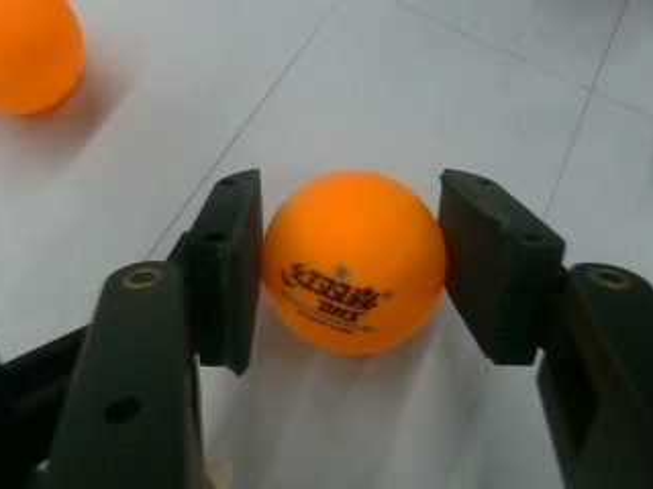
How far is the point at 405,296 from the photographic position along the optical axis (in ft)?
0.275

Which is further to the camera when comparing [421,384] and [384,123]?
[384,123]

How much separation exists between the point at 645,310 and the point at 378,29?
0.126 metres

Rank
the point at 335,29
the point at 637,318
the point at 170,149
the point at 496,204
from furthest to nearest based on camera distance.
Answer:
1. the point at 335,29
2. the point at 170,149
3. the point at 496,204
4. the point at 637,318

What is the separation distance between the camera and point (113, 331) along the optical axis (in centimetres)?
6.2

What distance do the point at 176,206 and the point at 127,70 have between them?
0.053 m

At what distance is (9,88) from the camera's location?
0.109 metres

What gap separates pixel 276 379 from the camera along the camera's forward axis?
0.108 metres

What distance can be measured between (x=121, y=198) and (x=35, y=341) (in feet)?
0.139

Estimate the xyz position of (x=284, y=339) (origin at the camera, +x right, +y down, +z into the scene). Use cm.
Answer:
(-1.1, 2.4, 11.2)

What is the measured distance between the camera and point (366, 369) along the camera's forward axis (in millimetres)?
111

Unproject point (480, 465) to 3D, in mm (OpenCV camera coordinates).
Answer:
(37, 53, 105)

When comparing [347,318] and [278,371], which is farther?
[278,371]

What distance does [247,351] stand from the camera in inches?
3.40

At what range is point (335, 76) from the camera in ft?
0.475

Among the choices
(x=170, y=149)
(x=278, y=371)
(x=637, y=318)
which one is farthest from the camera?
(x=170, y=149)

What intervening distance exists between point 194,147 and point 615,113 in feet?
0.454

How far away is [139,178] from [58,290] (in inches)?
1.46

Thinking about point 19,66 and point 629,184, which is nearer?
point 19,66

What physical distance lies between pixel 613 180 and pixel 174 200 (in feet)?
0.438

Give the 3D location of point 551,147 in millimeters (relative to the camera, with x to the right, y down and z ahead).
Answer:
(72, -31, 141)

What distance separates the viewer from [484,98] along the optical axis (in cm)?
14.6

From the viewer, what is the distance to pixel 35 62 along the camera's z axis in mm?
108
